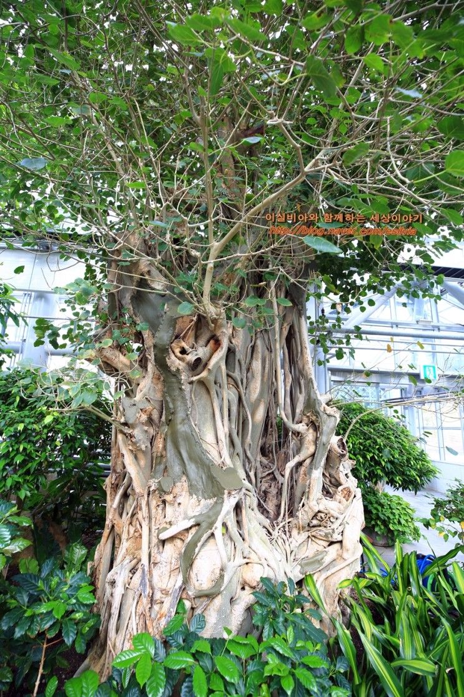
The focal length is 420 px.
From the camera, how far is the green leaf at (320, 77)? Round it. Reply in plain English. Answer: From the viewpoint of this photo, the green leaf at (320, 77) is 149 centimetres away.
Could you tell me how long the green leaf at (320, 77) is in the real world? Round it. Reply in plain English. Answer: The maximum extent of the green leaf at (320, 77) is roughly 17 centimetres.
